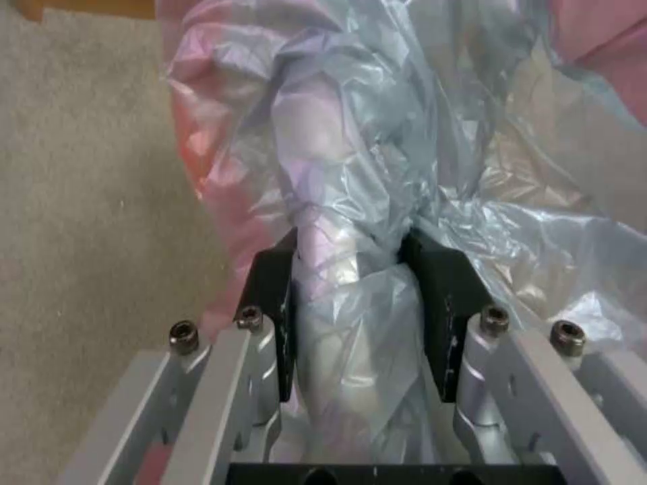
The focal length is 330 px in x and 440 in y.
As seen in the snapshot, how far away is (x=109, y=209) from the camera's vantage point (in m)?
0.33

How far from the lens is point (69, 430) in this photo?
0.930 ft

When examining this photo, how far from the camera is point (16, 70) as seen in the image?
34.1 cm

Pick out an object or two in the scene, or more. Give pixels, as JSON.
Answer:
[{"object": "bag", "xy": [351, 169]}]

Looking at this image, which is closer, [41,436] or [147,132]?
[41,436]

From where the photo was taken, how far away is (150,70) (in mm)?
372

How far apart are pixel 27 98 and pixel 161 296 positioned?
20.9cm

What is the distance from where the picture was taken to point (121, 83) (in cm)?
36.2

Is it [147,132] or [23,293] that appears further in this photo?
[147,132]

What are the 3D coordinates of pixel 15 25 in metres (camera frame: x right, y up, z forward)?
(-0.324, 0.171, 0.350)

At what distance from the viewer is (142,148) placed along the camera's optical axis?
35.1 cm

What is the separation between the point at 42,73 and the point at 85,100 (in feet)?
0.15

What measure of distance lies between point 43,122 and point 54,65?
0.05 m

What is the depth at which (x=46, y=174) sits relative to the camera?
1.067 ft

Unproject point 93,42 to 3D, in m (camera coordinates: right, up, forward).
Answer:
(-0.253, 0.165, 0.364)

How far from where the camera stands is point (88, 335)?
0.30 meters

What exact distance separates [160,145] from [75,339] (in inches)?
6.42
